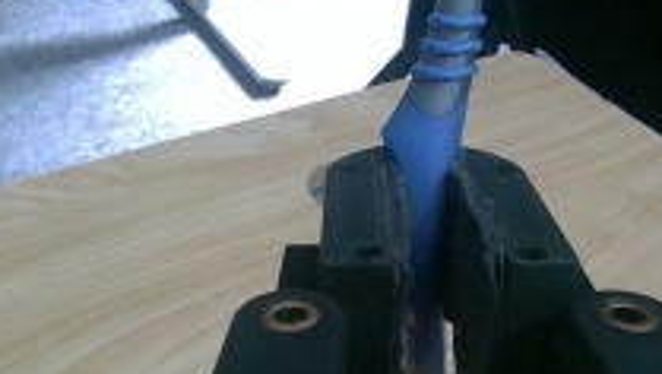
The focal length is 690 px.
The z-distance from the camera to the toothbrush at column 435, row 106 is 0.10 m.
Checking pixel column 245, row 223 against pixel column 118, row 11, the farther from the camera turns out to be pixel column 118, row 11.
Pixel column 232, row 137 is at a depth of 0.43 m.
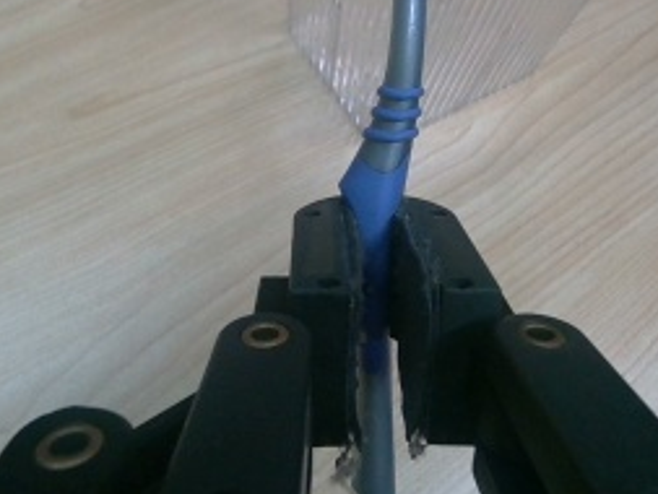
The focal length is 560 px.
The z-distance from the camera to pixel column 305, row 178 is 0.24 m.
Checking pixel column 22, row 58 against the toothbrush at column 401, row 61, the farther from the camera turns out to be pixel column 22, row 58.
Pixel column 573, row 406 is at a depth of 0.06 m.
